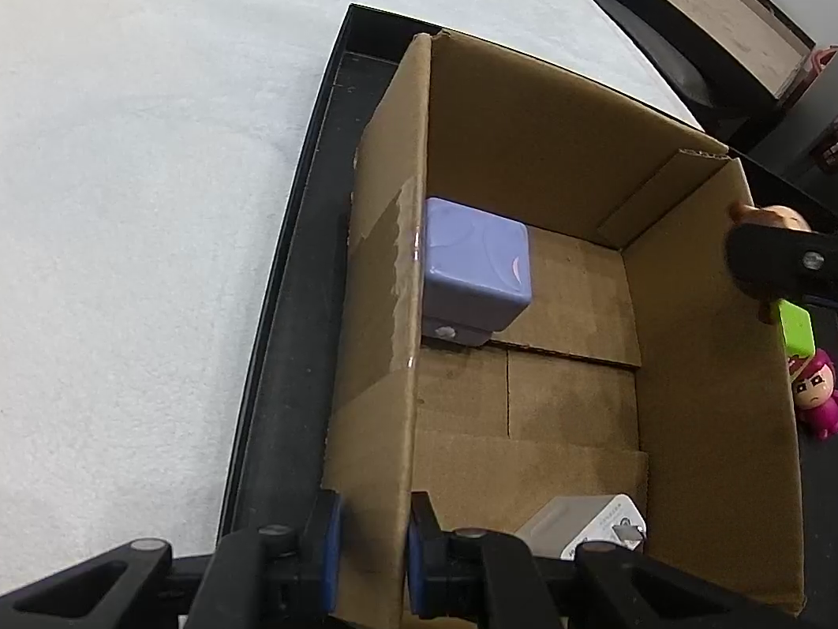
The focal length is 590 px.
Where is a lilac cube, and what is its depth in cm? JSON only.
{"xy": [473, 269], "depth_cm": 19.9}
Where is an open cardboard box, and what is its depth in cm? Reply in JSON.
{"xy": [720, 391], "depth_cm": 19.6}
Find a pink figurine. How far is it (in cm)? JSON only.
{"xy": [818, 399], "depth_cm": 27.5}
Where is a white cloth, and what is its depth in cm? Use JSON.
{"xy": [26, 194], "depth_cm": 22.5}
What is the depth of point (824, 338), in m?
0.329
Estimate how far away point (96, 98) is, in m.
0.250
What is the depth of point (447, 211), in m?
0.206
